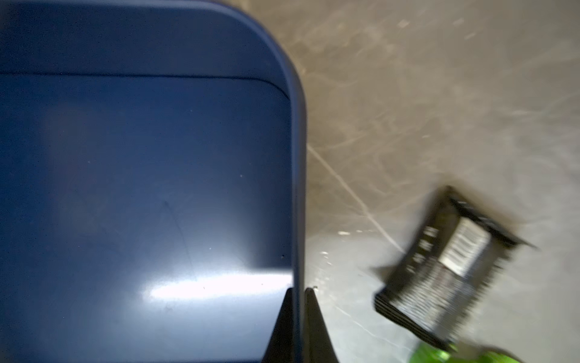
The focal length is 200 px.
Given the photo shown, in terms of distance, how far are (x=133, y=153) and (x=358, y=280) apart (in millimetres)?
158

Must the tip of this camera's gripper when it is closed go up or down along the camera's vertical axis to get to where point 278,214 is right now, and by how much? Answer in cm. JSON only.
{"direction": "up", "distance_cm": 3.3}

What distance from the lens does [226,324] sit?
135 mm

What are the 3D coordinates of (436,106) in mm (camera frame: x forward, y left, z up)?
(117, -82, 41)

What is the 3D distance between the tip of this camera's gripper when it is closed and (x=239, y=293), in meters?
0.053

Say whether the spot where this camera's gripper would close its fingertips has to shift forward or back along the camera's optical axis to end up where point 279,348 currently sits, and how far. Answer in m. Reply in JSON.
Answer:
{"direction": "back", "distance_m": 0.036}

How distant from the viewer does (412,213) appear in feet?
0.410

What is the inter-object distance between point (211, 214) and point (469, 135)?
6.25 inches

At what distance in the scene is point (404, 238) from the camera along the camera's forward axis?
0.127 metres

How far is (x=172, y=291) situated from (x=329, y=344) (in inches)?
4.55

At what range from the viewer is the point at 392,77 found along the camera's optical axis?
0.382 feet

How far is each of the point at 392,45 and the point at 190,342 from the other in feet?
0.704

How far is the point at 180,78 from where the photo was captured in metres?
0.115

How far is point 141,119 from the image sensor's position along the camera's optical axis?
119 millimetres

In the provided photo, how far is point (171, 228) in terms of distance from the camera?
0.127 meters

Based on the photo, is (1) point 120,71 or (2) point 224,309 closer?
(1) point 120,71

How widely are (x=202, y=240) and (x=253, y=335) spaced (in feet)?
0.224

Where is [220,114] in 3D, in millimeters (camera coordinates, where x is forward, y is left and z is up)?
(118, 42, 37)

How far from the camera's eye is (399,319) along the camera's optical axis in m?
0.115

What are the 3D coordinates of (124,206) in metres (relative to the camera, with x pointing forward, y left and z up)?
(0.125, 0.104, -0.014)

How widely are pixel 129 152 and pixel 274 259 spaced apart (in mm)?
106

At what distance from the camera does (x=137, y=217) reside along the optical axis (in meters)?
0.126

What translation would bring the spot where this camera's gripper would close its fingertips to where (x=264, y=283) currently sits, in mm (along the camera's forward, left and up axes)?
(35, 19, -10)
